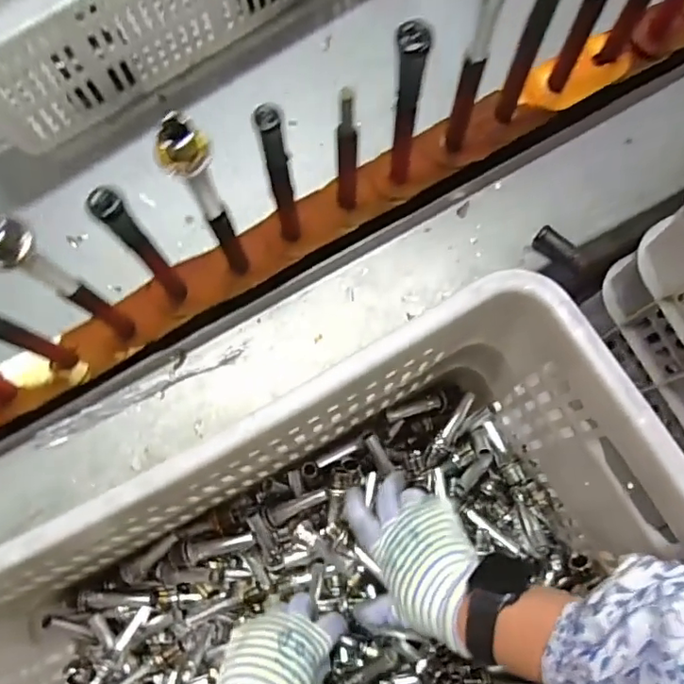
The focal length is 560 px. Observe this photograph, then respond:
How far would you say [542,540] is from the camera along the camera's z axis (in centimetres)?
51.9

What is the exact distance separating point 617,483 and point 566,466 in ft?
0.206

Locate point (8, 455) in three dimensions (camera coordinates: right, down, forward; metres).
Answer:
(-0.276, 0.097, 0.453)

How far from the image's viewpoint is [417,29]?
1.191 feet

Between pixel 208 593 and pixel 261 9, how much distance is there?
55.9 centimetres

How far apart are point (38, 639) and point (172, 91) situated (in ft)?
1.753

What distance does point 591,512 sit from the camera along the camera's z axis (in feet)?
1.495

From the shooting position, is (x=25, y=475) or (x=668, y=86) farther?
(x=668, y=86)

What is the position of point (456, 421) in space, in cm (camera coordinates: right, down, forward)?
(11.8, 8.6, 56.7)

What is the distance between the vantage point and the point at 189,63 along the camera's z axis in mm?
570

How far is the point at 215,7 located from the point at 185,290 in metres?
0.260

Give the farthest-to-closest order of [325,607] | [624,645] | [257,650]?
[325,607] → [257,650] → [624,645]

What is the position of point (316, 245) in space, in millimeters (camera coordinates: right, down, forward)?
(-21, -75, 486)

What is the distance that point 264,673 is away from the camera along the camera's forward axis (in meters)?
0.403

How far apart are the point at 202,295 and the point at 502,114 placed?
29.6 cm

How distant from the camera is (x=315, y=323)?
1.583 ft

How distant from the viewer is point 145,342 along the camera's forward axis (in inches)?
18.51

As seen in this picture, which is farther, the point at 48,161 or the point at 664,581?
the point at 48,161

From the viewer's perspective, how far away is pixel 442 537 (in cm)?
43.2

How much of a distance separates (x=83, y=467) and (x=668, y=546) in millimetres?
451

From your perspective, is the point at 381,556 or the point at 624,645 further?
the point at 381,556

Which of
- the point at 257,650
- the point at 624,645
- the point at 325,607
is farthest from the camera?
the point at 325,607

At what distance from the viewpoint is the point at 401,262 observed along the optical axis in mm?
491
